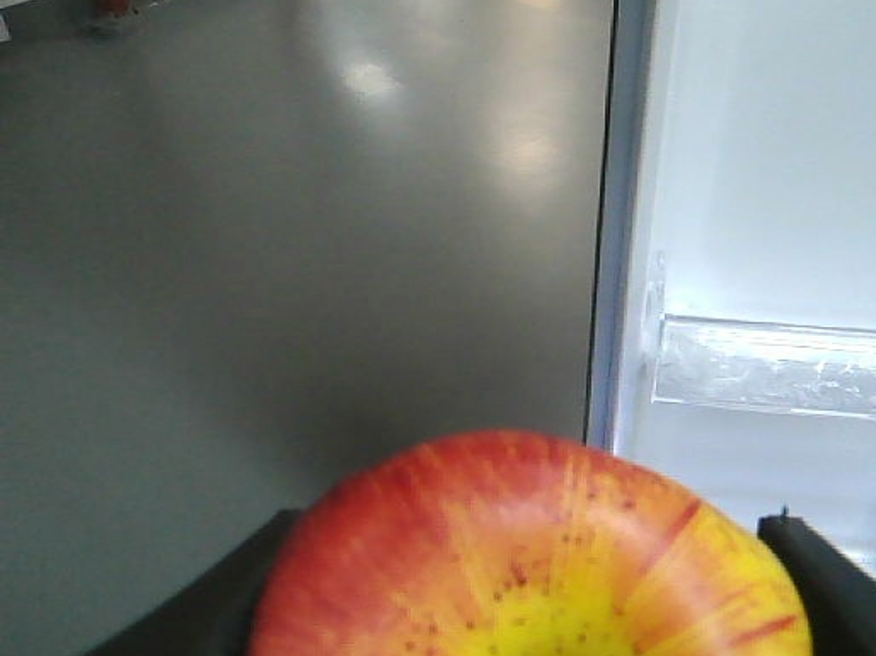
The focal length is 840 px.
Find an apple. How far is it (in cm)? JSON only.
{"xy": [505, 615], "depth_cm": 9.2}
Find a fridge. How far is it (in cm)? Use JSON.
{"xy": [842, 292], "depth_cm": 64.2}
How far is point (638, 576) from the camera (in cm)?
9.5
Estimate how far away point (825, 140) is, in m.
0.564
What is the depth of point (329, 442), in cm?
154.7
